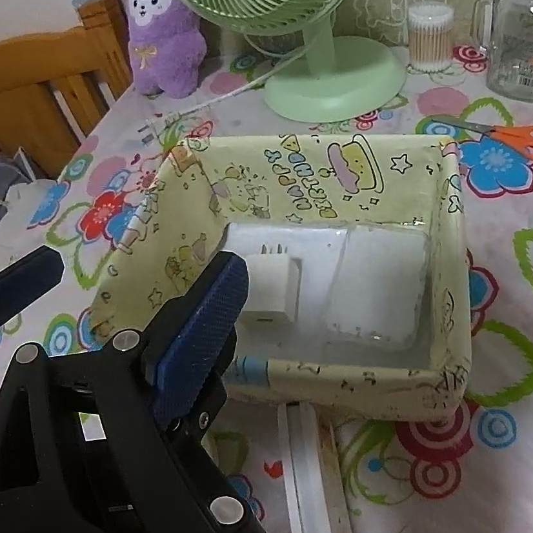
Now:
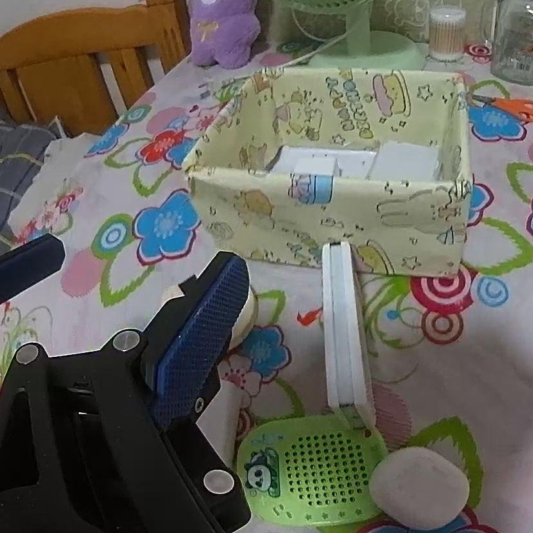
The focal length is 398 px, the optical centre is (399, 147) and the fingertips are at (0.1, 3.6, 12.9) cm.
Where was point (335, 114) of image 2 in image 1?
[285, 192]
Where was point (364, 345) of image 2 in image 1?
[342, 507]
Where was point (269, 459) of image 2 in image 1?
out of view
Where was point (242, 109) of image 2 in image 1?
[161, 207]
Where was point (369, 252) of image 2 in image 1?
[338, 408]
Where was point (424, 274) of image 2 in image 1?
[412, 419]
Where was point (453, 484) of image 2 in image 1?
out of view
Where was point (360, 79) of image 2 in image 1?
[310, 149]
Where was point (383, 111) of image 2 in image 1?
[347, 188]
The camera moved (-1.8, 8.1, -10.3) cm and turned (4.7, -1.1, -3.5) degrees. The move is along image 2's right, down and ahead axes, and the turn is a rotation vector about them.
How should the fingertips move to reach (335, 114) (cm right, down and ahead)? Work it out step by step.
In image 1: (285, 192)
Lens distortion: small
With the camera's turn undone = (285, 192) rotated by (-4.7, 1.1, 3.5) degrees = (288, 218)
Parallax in y = 218 − 114 = 104 px
Pixels from centre = 218 − 147 = 71 px
Depth = (focal length × move down − pixels from centre × move ahead) / parallax = (398 × 8.1 − 71 × (-10.3)) / 104 = (3223.8 − (-731.3)) / 104 = 3955.1 / 104 = 38.0 cm
Right of the camera = (x − centre x) × depth / focal length = (335 − 399) × 38.0 / 398 = -6.1 cm
Down from the camera = (y − centre y) × depth / focal length = (114 − 147) × 38.0 / 398 = -3.2 cm
Offset = (right, down, depth) − fingertips = (-6.1, -3.2, 38.0) − (0.1, 3.6, 12.9) = (-6.2, -6.8, 25.1) cm
Between the fingers? no
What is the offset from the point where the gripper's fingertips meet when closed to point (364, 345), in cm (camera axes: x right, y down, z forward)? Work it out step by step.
In image 1: (342, 507)
Lens distortion: too large to triangulate
Estimated depth ≈ 23.0 cm
Right of the camera ≈ -2.2 cm
Down from the camera ≈ 12.6 cm
Offset = (right, down, depth) − fingertips = (-2.2, 12.6, 23.0) − (0.1, 3.6, 12.9) = (-2.3, 9.0, 10.1) cm
Between the fingers? no
